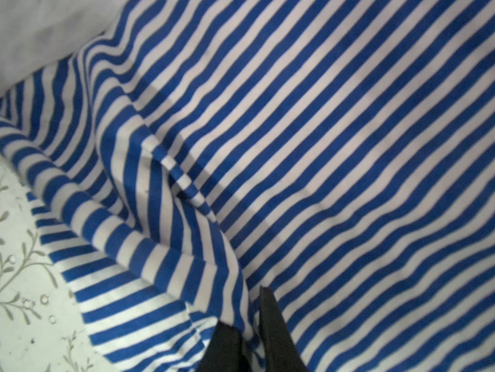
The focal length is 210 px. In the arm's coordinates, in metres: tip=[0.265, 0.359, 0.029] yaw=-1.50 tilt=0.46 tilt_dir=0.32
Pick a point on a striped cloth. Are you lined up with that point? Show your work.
Striped cloth: pixel (312, 149)
Going straight down, the gripper lands at: (252, 301)
Offset right in the image ≈ 0.027 m
Offset up in the image ≈ 0.064 m
Image right, in the arm's axes = (cos(yaw), sin(yaw)) = (cos(-1.50), sin(-1.50)) = (0.071, -0.997)
Image up, in the arm's axes = (-sin(yaw), cos(yaw)) = (0.997, 0.071)
Move = offset right × image right + offset up × image up = 0.027 × (0.071, -0.997) + 0.064 × (0.997, 0.071) = (0.066, -0.022) m
New position = tip + move = (0.265, 0.359) + (0.066, -0.022) = (0.331, 0.337) m
Length of the move = √(0.066² + (-0.022)²) = 0.070 m
Lined up (within 0.02 m)? 0.070 ≥ 0.02, so no
